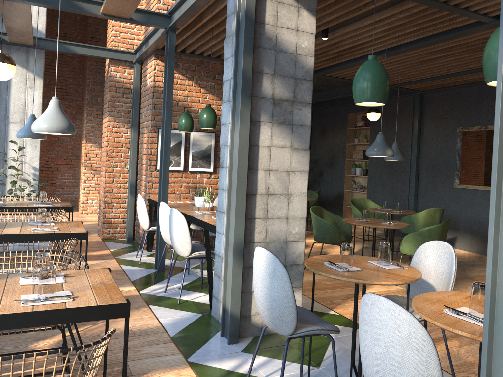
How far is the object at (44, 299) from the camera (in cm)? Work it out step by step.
Edge pixels: (14, 301), (73, 295)
True size ~ 26.2 cm
Apparent size = sqrt((73 - 14)**2 + (301 - 295)**2) = 59 px
Focal length ~ 440 px
Distance from the camera = focal length * true size / apparent size = 440 * 26.2 / 59 = 195.4 cm
